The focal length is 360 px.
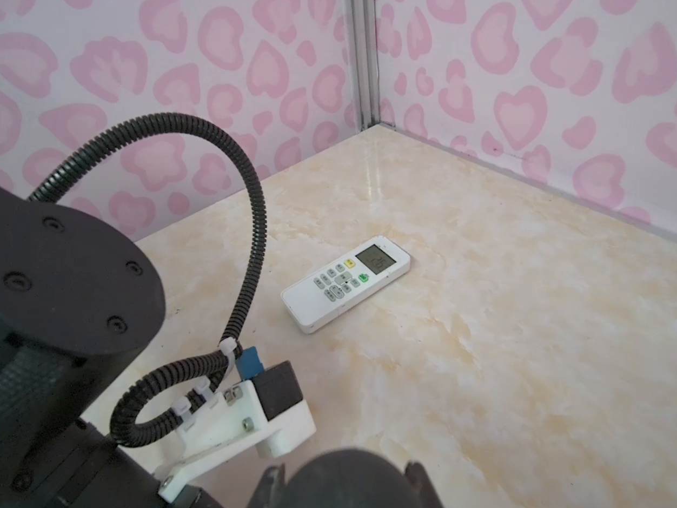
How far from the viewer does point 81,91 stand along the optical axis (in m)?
0.47

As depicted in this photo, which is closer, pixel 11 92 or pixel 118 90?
pixel 11 92

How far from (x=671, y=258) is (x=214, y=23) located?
59.6cm

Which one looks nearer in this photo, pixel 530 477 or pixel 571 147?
pixel 530 477

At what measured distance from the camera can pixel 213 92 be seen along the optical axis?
55.5 centimetres

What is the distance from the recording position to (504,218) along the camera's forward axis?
0.42 meters

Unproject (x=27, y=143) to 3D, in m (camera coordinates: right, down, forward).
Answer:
(-0.381, -0.125, 0.456)

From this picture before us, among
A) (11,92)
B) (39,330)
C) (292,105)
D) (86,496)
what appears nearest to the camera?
(39,330)

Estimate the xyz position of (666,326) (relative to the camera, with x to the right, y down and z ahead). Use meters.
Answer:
(0.267, 0.056, 0.293)

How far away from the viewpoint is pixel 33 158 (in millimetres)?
464

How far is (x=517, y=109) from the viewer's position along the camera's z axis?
48.1cm

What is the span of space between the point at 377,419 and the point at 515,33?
439 millimetres

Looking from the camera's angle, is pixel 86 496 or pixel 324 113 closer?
pixel 86 496

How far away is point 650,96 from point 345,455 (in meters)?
0.46

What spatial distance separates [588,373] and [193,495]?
28.3cm

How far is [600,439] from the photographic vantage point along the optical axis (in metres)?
0.24

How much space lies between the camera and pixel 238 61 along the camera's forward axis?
1.833ft

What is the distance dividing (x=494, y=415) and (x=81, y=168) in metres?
0.29

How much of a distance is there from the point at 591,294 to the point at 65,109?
61.8 cm

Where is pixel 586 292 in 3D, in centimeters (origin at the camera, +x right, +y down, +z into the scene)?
(22.6, 3.4, 32.9)

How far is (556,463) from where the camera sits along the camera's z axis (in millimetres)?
231

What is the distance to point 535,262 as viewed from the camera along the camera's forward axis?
36.5 cm

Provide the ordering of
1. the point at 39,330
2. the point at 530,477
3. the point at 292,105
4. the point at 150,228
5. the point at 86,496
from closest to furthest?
the point at 39,330, the point at 86,496, the point at 530,477, the point at 150,228, the point at 292,105
